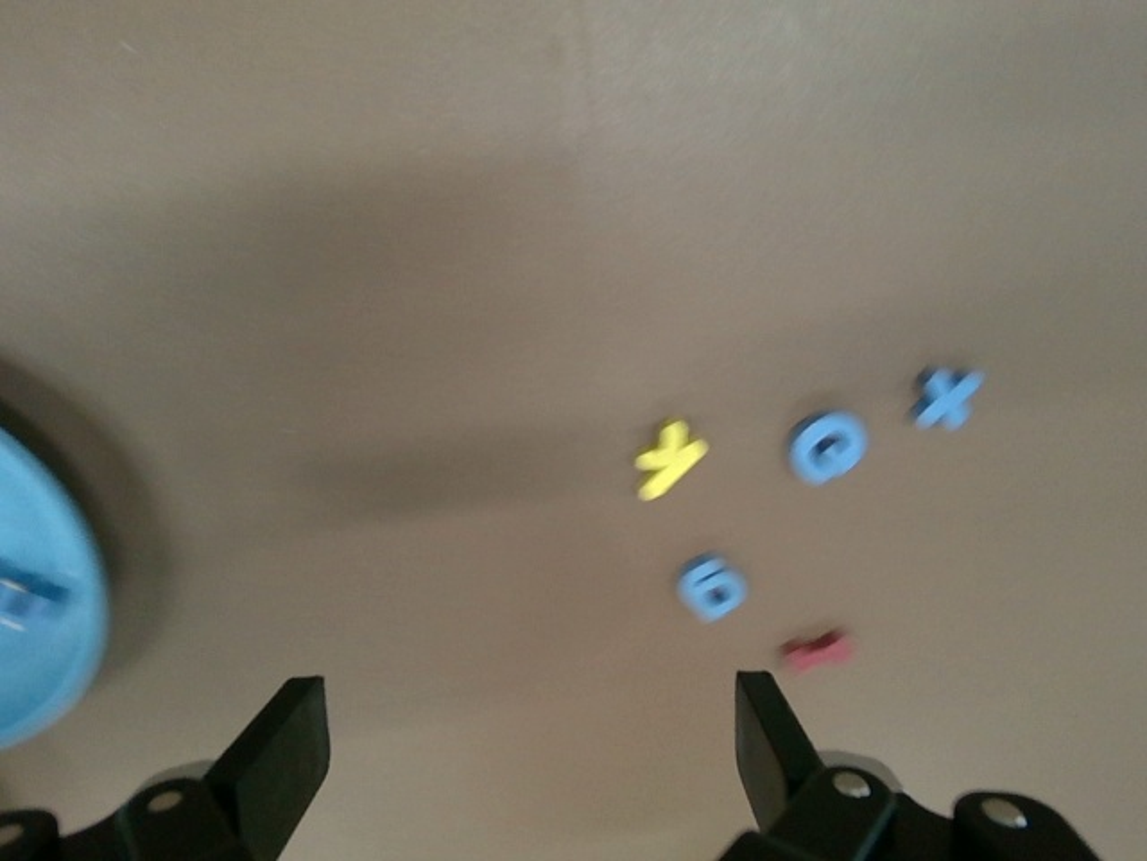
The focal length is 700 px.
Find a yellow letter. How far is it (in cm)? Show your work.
Pixel: (669, 460)
Edge pixels: (638, 484), (689, 433)
Apparent size = √((689 - 638)² + (484 - 433)²) = 72 px
True size ≈ 3.3 cm
Distance from the camera = focal length · true size / apparent size = 700 · 3.3 / 72 = 32.1 cm
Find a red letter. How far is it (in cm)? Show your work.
Pixel: (818, 648)
Edge pixels: (782, 659), (850, 642)
Apparent size = √((850 - 782)² + (659 - 642)²) = 70 px
True size ≈ 3.6 cm
Distance from the camera = focal length · true size / apparent size = 700 · 3.6 / 70 = 36.0 cm
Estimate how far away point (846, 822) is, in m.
0.095
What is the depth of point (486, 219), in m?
0.270
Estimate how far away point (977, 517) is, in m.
0.342
